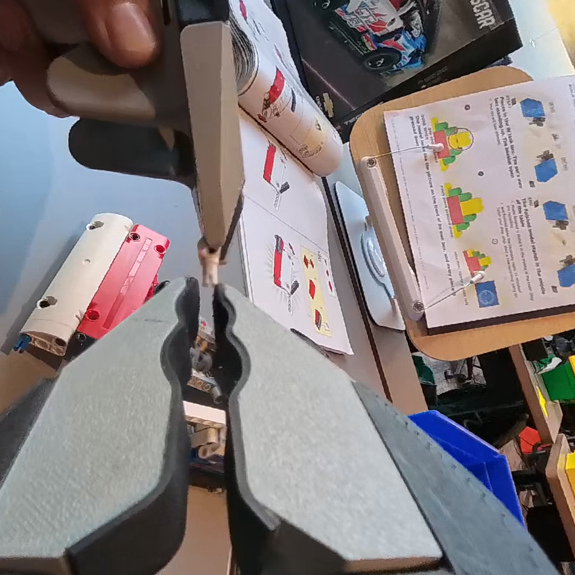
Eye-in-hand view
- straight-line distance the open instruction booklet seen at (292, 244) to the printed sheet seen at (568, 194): 36.3 centimetres.
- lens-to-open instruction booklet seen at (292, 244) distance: 54.5 centimetres.
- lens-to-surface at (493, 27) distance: 68.7 centimetres.
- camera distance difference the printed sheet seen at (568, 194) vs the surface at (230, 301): 55.6 centimetres.
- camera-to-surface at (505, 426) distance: 197.7 centimetres.
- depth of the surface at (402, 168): 66.8 centimetres.
